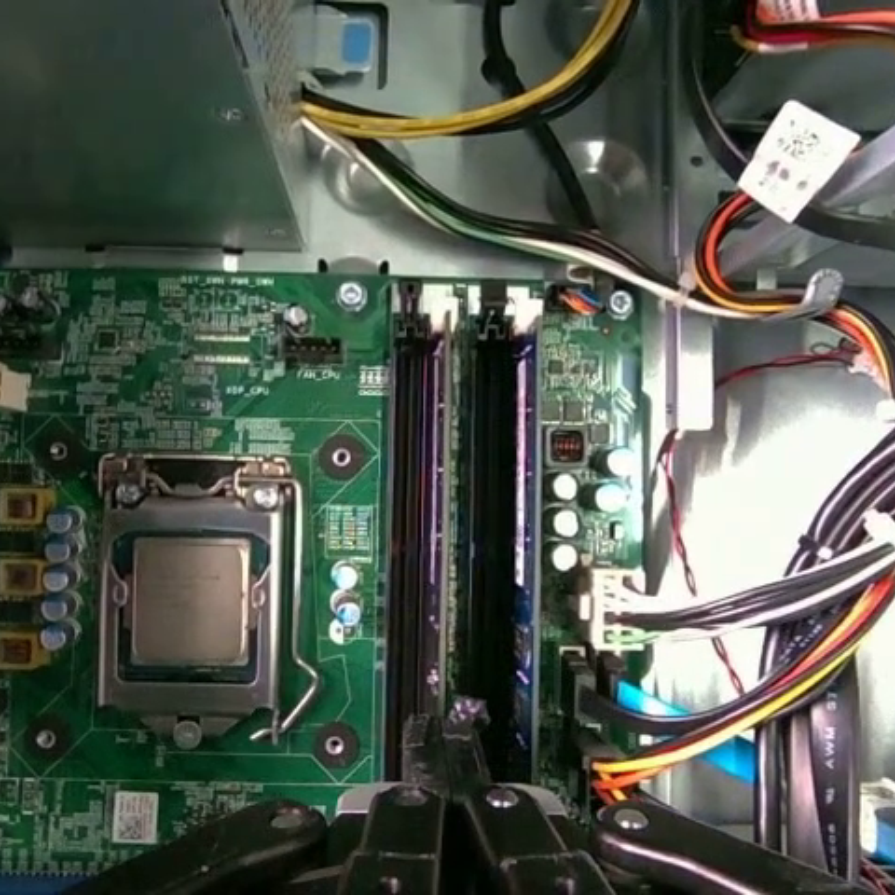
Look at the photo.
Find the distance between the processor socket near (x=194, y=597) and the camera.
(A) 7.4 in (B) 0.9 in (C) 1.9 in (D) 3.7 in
A
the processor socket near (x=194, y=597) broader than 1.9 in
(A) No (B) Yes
A
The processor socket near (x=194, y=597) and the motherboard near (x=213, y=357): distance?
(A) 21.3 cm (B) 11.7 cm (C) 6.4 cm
C
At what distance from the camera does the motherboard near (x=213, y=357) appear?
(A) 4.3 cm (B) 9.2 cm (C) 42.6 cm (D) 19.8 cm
D
